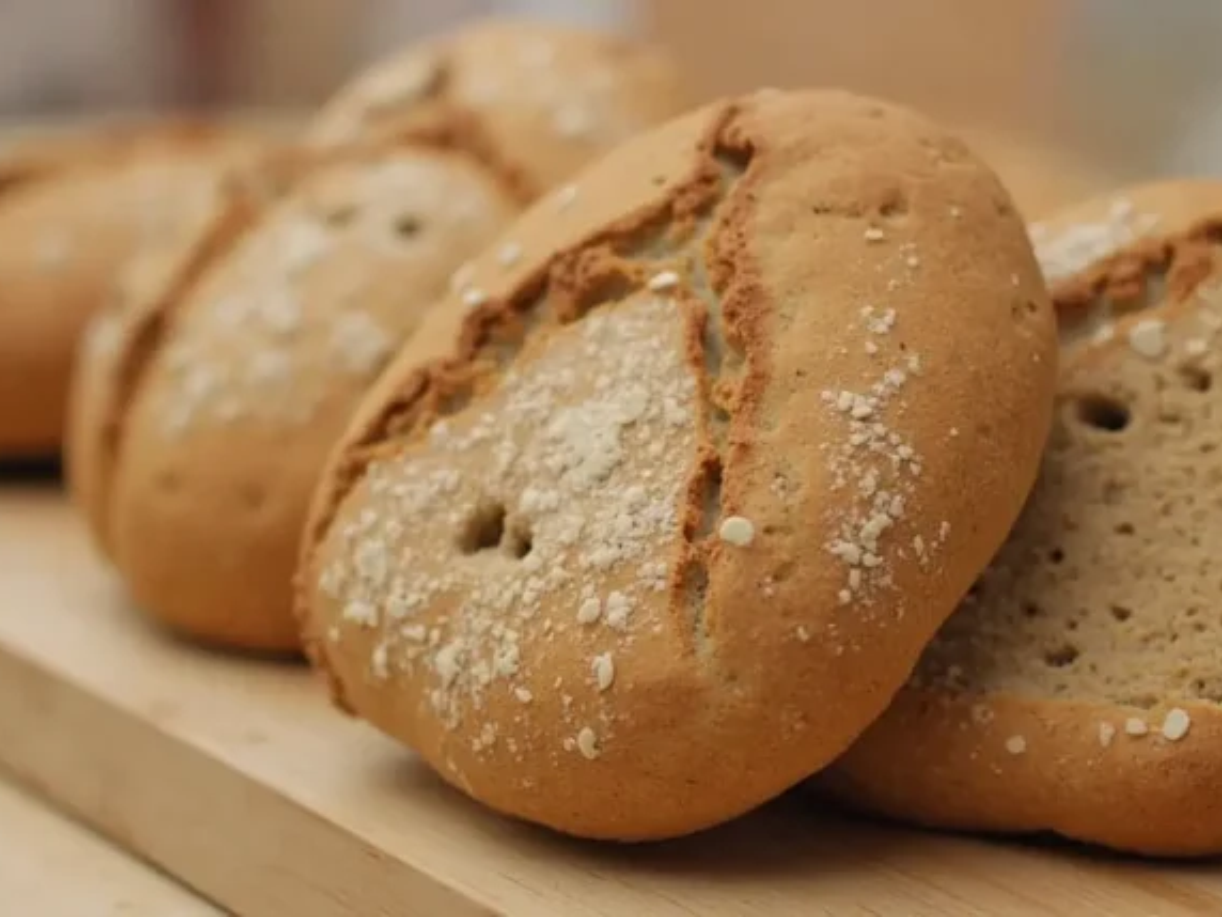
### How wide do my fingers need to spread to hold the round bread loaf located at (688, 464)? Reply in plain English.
To grasp the round bread loaf located at (688, 464), the gripper must open about 9.1 cm.

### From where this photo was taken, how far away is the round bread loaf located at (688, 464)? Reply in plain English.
The camera sees the round bread loaf located at (688, 464) at a depth of 45.5 cm.

